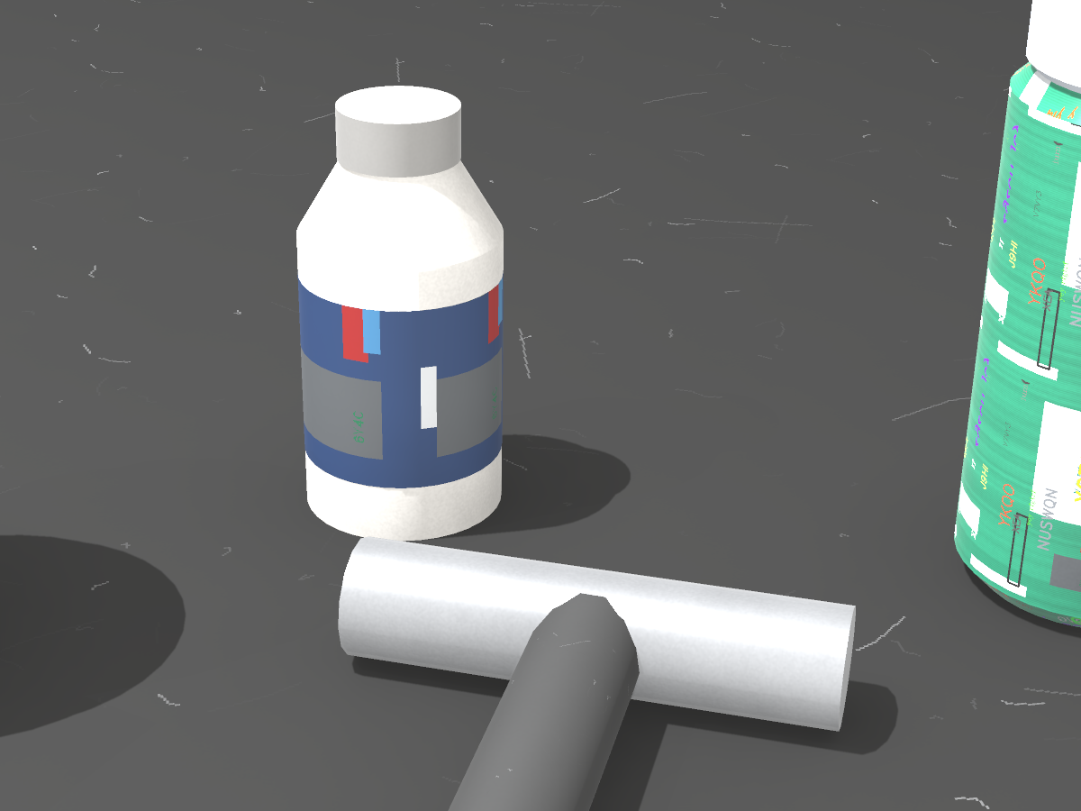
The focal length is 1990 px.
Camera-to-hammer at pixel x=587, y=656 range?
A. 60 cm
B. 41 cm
B
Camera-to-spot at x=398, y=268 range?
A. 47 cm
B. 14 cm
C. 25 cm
A
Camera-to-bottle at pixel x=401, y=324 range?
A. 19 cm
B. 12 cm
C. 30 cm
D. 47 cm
D
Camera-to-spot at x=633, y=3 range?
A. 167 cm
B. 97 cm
B
